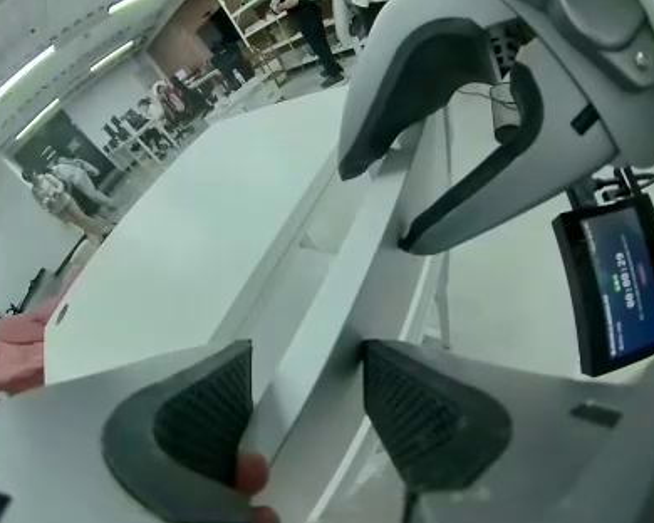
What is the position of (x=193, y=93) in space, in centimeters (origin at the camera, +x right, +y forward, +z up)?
(-276.6, 405.4, 343.6)

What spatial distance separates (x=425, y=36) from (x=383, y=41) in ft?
0.060

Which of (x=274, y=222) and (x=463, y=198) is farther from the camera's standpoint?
(x=274, y=222)

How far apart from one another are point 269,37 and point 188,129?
2.456 meters

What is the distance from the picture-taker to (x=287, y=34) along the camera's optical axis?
2.971m

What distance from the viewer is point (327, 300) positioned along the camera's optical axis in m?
0.107

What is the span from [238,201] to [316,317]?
0.293m

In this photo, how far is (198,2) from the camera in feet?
9.309

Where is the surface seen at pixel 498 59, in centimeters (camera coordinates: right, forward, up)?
(9.4, 9.3, 10.0)

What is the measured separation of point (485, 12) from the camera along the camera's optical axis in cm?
6.1

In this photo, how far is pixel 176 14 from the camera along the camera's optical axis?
3100mm

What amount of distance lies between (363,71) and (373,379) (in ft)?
0.442

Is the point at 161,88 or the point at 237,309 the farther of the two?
the point at 161,88

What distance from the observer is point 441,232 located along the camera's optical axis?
0.104m

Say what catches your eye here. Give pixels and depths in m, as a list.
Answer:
- rail (342,269): 0.109 m

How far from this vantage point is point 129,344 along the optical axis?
0.274m

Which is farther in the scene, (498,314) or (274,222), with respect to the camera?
(498,314)

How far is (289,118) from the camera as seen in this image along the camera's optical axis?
44.8 cm
